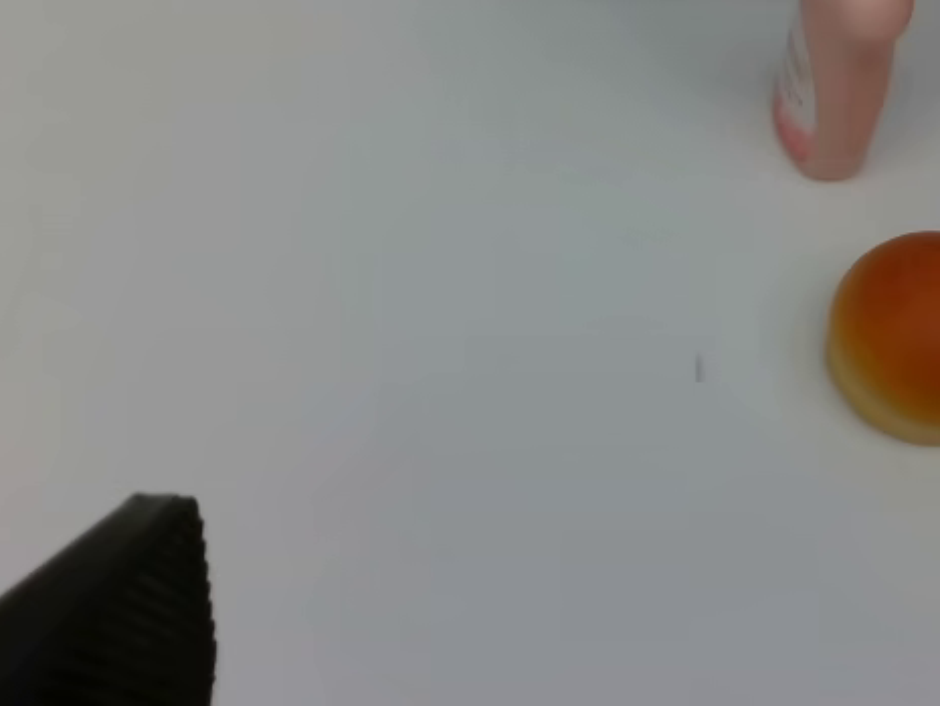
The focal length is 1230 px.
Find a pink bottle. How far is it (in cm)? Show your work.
Pixel: (843, 39)
Opposite edges: (797, 7), (903, 34)
Size in pixels = √((903 − 797)² + (34 − 7)²) = 109 px
Physical size ≈ 3.8 cm
Depth = focal length × physical size / size in pixels = 1230 × 3.8 / 109 = 42.9 cm
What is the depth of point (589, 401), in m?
0.42
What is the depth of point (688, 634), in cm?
37.9
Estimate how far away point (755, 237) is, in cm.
46.5
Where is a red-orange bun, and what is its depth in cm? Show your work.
Pixel: (934, 334)
Opposite edges: (933, 233), (933, 446)
Size in pixels = 446 − 233 = 213 px
Physical size ≈ 6.9 cm
Depth = focal length × physical size / size in pixels = 1230 × 6.9 / 213 = 39.8 cm
